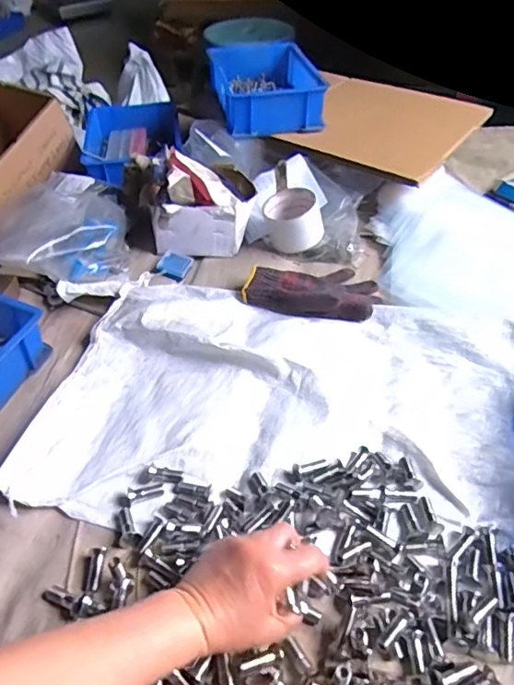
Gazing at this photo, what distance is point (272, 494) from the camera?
52.8cm

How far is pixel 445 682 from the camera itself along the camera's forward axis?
0.411 metres

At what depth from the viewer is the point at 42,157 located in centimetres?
102.0

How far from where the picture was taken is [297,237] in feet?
2.697

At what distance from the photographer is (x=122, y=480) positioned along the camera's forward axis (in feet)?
1.825

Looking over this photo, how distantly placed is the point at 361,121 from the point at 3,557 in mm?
890

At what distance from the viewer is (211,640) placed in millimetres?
378

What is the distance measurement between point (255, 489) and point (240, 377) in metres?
0.154

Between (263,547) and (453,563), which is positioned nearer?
(263,547)

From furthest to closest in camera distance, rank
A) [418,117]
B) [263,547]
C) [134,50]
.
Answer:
[134,50] → [418,117] → [263,547]

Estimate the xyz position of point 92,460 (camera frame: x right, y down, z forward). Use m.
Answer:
(-0.174, 0.125, 0.578)

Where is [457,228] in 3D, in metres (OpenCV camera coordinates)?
(0.307, -0.174, 0.839)

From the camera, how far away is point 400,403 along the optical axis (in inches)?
24.72

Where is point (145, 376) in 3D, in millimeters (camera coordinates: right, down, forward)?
(-136, 41, 665)

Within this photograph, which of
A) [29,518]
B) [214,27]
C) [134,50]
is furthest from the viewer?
[214,27]

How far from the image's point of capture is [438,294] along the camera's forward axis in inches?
30.03

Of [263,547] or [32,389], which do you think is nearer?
[263,547]

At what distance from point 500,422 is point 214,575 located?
36.3cm

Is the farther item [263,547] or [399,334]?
[399,334]

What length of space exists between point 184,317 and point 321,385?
0.632ft

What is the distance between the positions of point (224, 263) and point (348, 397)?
1.041ft

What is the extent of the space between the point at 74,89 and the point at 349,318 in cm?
102.0

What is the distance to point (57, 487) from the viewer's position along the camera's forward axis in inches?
21.49
